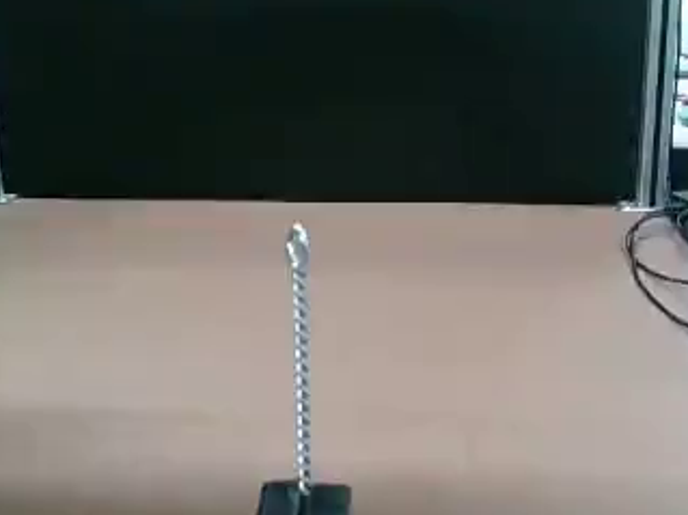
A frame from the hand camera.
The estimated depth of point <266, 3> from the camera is 1.31 m.
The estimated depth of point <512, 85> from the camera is 1.29 m.
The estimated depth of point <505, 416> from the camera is 0.71 m.
